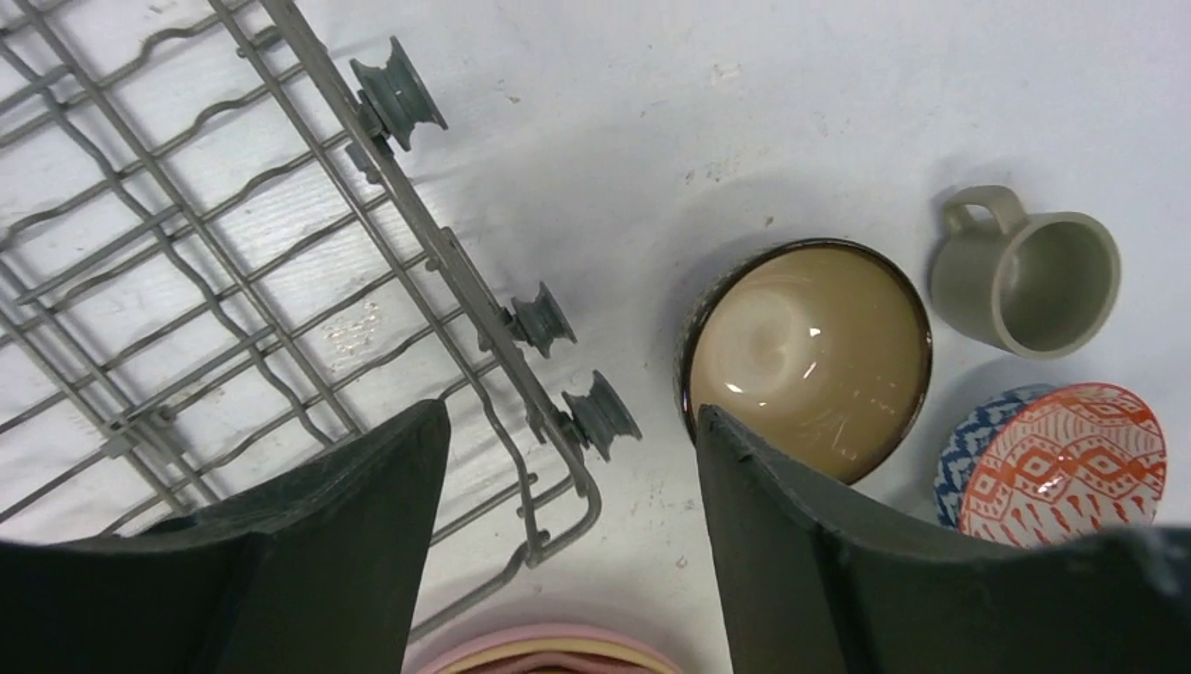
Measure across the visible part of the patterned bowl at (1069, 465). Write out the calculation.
Physical size: about 11.4 cm
Opposite edges: (938, 470), (1166, 460)
Apparent size = sqrt((1166 - 938)^2 + (470 - 460)^2) = 228 px
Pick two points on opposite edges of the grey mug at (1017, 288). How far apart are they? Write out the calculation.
Physical size: about 6.1 cm
Opposite edges: (996, 348), (1043, 214)
Apparent size = sqrt((1043 - 996)^2 + (348 - 214)^2) = 142 px
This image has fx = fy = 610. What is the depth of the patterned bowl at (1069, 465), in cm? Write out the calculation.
Depth = focal length * physical size / apparent size = 610 * 11.4 / 228 = 30.5 cm
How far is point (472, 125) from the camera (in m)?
0.260
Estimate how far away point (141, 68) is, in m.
0.233
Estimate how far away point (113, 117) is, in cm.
23.3
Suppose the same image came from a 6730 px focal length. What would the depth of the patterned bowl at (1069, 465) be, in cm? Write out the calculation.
Depth = focal length * physical size / apparent size = 6730 * 11.4 / 228 = 336.5 cm
